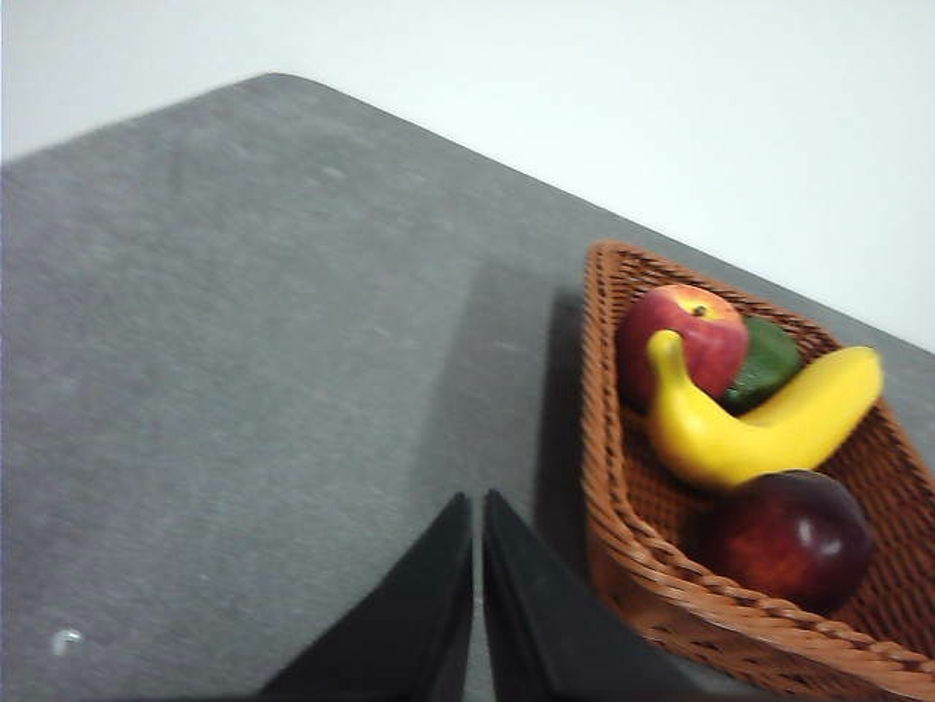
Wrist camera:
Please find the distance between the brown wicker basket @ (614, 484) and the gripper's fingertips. It's 13 cm.
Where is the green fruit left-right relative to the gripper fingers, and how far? My estimate is 17 cm to the right.
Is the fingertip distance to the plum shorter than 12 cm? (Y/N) N
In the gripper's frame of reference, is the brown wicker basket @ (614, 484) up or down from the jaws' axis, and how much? Move 6 cm down.
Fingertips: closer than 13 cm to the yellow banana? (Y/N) N
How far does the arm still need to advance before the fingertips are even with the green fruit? About 26 cm.
